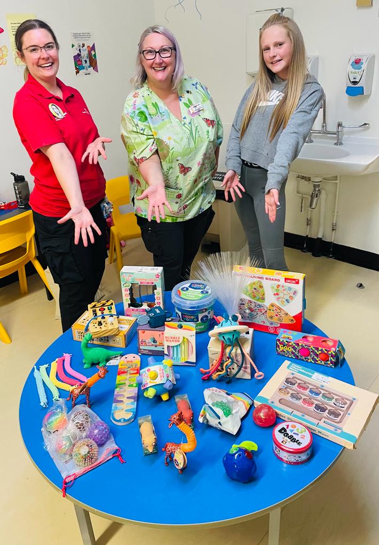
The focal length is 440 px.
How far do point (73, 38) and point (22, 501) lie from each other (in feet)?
8.84

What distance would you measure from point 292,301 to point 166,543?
0.81 m

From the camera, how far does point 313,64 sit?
254cm

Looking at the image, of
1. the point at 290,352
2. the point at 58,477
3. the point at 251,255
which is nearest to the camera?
the point at 58,477

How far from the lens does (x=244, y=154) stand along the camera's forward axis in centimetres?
195

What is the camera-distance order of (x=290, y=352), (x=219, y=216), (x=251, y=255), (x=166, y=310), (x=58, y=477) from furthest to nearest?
(x=219, y=216) > (x=251, y=255) > (x=166, y=310) > (x=290, y=352) > (x=58, y=477)

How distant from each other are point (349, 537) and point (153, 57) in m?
1.69

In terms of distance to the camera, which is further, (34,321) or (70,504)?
(34,321)

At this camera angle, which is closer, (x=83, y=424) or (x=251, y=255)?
(x=83, y=424)

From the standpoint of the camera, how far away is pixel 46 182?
166 cm

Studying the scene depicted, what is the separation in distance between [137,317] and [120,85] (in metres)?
2.33

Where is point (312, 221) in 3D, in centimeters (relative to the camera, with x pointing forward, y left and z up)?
(299, -83, 35)

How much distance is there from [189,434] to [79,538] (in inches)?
24.7

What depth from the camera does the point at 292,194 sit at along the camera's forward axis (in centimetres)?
304

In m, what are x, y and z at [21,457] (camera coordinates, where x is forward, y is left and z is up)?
(1.63, 0.62, -0.69)

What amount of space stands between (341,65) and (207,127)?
123 centimetres

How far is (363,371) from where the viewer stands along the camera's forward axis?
1.93m

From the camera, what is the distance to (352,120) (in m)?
2.55

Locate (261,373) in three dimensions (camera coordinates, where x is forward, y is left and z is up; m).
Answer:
(1.24, -0.20, -0.28)

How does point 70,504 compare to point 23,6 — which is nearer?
point 70,504

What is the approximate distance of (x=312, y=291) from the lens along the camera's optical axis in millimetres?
2545

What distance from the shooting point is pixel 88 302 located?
1.89m

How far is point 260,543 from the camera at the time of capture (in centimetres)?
129
